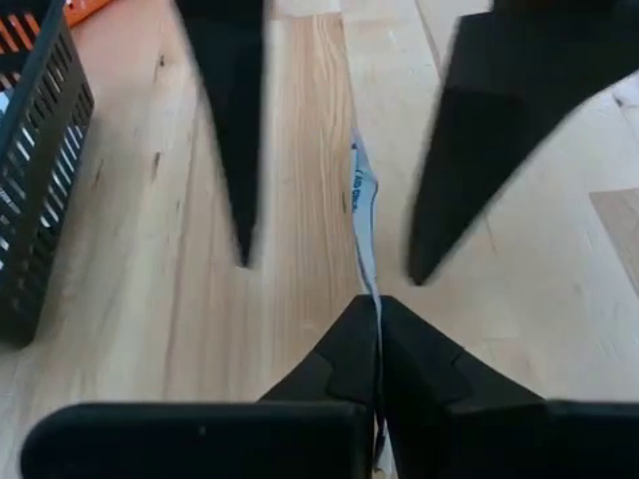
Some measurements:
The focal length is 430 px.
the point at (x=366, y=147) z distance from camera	196mm.
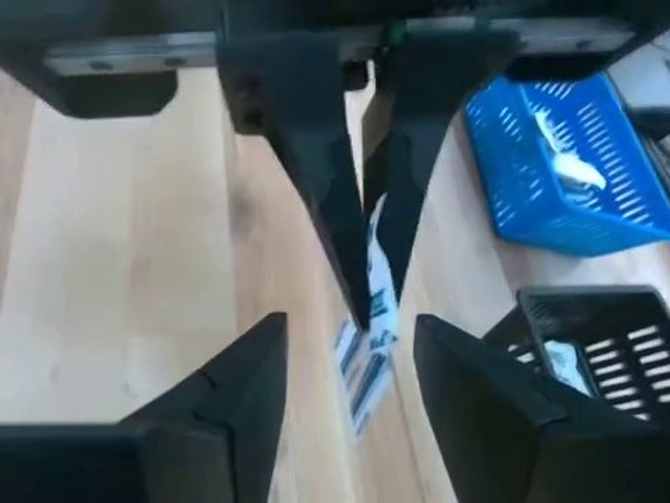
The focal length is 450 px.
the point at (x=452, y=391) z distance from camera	86mm.
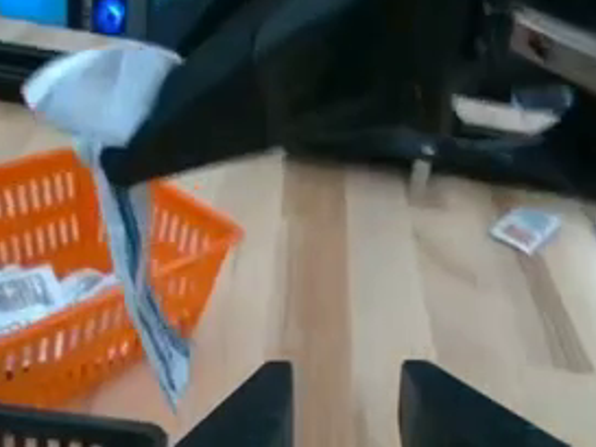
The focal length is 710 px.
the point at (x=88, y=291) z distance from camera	346mm.
